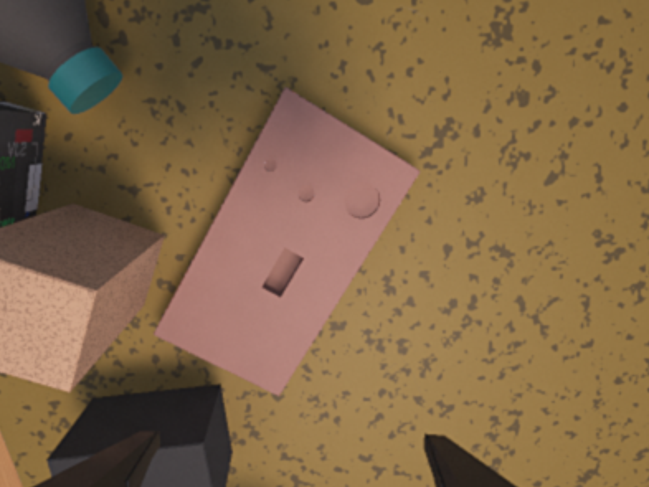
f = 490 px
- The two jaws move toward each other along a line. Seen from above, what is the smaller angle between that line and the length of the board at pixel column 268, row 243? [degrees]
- 59°
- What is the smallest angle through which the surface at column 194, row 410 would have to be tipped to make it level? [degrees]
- 90°
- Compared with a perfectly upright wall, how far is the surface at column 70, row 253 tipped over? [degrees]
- 0°
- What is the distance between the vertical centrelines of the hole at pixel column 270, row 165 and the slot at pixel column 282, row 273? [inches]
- 2 inches
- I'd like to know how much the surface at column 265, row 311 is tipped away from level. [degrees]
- 0°
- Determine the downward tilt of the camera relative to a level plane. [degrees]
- 77°
